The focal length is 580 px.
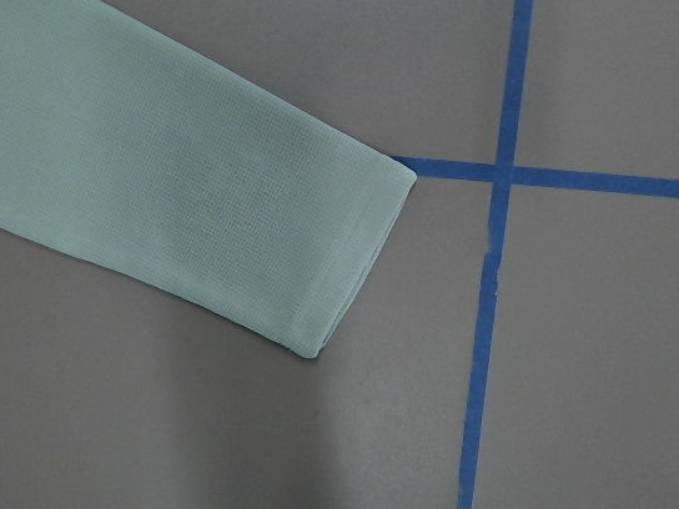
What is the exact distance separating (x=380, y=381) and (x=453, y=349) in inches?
1.85

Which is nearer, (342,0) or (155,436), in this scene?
(342,0)

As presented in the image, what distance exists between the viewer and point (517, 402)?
335 mm

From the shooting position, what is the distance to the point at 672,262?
1.056ft

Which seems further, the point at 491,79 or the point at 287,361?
the point at 287,361

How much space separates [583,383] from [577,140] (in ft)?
0.456

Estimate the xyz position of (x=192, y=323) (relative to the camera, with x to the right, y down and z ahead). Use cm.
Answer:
(-8.7, 4.1, 34.4)

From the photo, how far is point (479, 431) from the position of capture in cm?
33.8

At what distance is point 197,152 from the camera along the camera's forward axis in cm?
33.2

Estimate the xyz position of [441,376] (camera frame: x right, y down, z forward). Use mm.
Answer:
(60, 71, 337)

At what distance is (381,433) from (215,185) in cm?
17.6

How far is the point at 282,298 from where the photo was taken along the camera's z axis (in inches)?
13.19

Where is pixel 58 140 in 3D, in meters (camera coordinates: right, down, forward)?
(-0.163, -0.066, 0.336)

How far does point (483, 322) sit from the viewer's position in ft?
1.090

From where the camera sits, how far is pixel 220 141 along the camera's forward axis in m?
0.330

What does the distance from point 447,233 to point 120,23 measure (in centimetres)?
22.0

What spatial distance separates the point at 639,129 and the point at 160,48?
270 mm

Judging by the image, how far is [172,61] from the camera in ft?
1.075

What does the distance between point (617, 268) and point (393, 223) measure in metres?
0.128

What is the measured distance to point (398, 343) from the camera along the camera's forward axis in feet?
1.105
